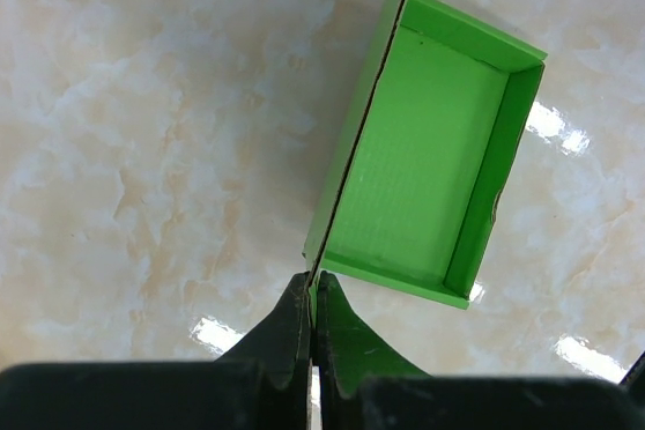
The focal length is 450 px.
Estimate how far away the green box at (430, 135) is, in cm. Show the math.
Real size ≈ 13.1 cm
Endpoints: (383, 284), (469, 16)
Size in pixels = √((469 − 383)² + (284 − 16)²) = 281 px
Distance from the camera = focal length × real size ÷ size in pixels = 450 × 13.1 ÷ 281 = 21.0 cm
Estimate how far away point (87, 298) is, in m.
0.255
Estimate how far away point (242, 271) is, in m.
0.254
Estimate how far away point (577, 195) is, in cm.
25.1
